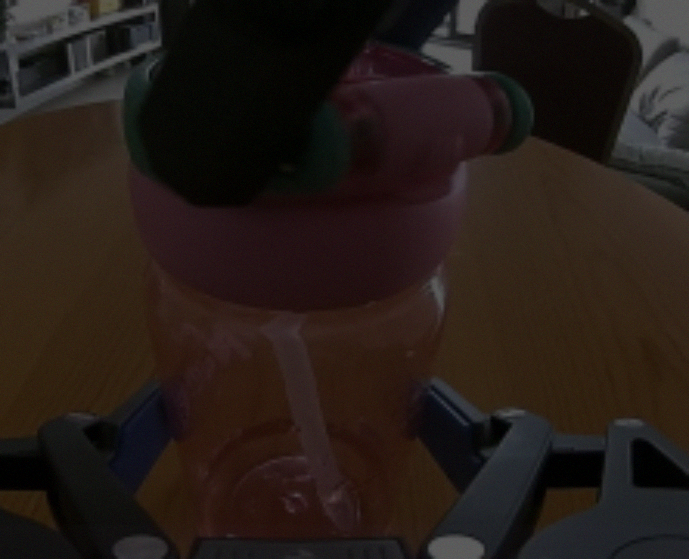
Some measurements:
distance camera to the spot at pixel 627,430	9 cm
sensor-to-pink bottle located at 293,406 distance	10 cm
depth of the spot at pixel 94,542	6 cm
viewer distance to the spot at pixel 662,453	8 cm
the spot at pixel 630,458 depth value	8 cm
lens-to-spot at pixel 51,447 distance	8 cm
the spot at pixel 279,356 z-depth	9 cm
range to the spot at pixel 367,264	9 cm
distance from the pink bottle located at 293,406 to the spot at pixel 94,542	5 cm
